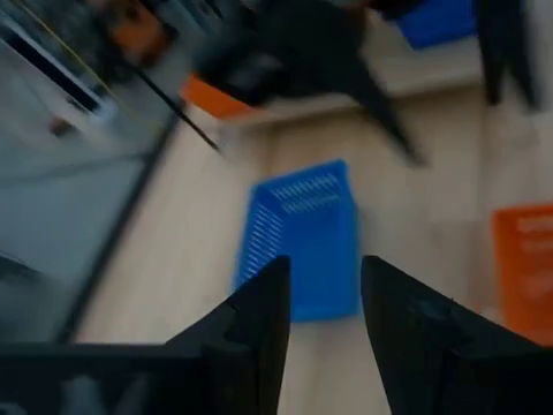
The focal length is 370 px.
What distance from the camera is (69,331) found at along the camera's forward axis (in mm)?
548

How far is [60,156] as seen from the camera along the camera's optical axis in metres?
3.56

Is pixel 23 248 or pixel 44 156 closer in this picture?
pixel 23 248

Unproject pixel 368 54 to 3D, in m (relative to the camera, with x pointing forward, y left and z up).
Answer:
(0.460, -0.115, 0.191)

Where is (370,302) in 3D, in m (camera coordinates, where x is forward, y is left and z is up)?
(0.094, -0.024, -0.024)

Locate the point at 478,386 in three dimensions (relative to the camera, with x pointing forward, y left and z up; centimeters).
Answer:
(5.0, -2.8, -2.5)

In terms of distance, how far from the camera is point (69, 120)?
3.83 m

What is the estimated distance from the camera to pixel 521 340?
5.9 cm

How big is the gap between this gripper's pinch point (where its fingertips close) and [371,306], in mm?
18

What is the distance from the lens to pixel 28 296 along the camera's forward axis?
2477 mm

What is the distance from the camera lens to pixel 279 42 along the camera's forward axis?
0.489 feet

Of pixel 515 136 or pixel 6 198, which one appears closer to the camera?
pixel 515 136

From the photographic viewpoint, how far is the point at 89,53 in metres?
3.56

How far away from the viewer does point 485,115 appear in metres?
0.38

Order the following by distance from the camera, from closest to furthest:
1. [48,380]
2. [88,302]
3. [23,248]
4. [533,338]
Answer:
1. [48,380]
2. [533,338]
3. [88,302]
4. [23,248]

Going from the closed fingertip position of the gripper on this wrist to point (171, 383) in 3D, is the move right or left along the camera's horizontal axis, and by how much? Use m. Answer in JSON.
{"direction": "left", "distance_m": 0.026}

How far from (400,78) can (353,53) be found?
0.29 m

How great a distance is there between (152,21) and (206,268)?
356.2cm

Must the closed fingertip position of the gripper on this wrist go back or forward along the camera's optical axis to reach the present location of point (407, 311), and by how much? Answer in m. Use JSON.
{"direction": "back", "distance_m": 0.037}

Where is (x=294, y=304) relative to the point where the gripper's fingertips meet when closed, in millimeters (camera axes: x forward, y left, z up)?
(265, -2, -78)

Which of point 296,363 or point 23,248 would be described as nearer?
point 296,363

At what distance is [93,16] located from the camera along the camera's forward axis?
3.40 meters

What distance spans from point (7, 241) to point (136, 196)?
3.13 metres

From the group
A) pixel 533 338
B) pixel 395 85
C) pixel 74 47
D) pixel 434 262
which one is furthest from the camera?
pixel 74 47

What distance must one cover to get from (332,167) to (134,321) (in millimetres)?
328

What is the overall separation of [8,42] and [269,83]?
149.21 inches

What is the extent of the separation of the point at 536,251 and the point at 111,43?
13.148ft
